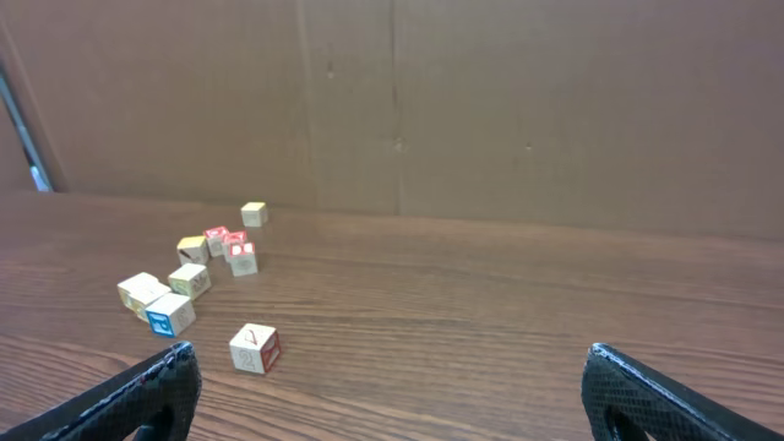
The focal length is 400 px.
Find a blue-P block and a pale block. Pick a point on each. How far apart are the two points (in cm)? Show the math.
Blue-P block: at (159, 320), depth ≈ 39.2 cm
Pale block: at (254, 344), depth ≈ 34.1 cm
Gap in the image plane ≈ 11.1 cm
Depth gap = 39.2 - 34.1 = 5.1 cm
Total distance = √(gap in the image plane² + depth gap²) = √(11.1² + 5.1²) = 12.2 cm
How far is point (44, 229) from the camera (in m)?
0.668
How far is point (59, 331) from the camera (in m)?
0.416
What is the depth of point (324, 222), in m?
0.643
